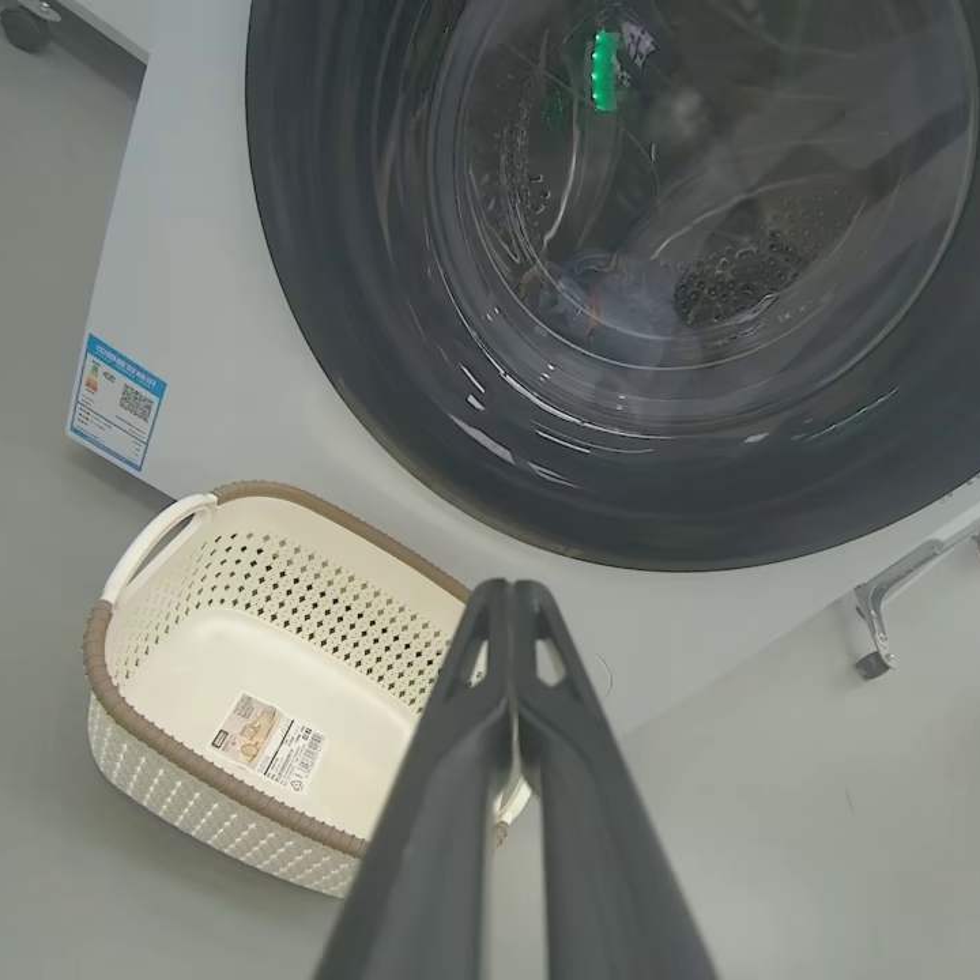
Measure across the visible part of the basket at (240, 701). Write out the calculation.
Real span ≈ 24.1 cm
Edges: (185, 830), (327, 503)
Apparent span = sqrt((327 - 185)^2 + (830 - 503)^2) = 357 px
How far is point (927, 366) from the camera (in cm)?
38.3
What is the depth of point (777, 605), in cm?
53.1
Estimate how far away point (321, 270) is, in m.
0.406
